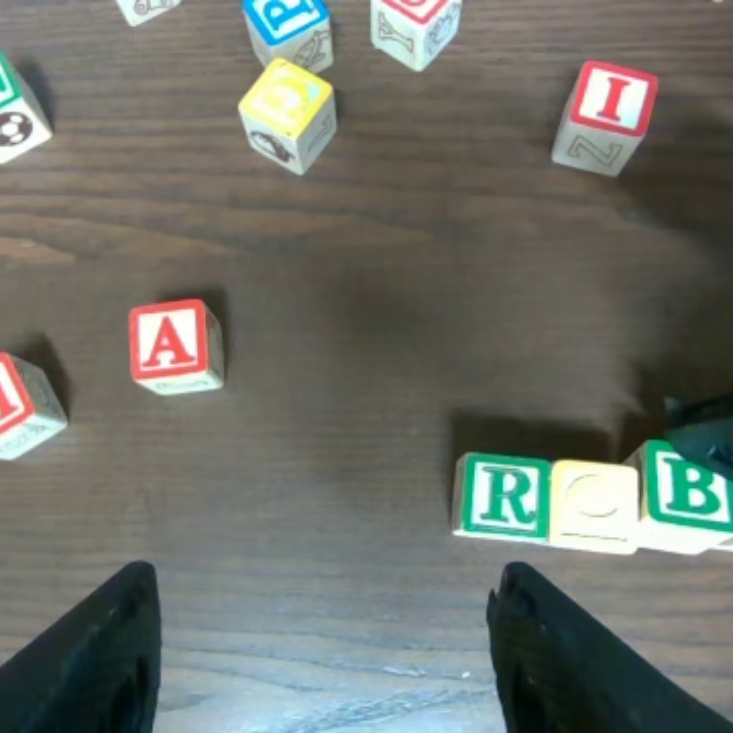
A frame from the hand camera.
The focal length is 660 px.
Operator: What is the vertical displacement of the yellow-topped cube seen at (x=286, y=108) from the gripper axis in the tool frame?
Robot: 4.8 cm up.
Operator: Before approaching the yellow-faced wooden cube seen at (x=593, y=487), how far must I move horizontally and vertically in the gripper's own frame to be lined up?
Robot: 9.6 cm right / 6.7 cm down.
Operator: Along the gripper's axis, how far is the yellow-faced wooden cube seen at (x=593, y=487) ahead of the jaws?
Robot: ~11.8 cm.
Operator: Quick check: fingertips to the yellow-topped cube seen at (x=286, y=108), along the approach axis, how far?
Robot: ~22.3 cm.
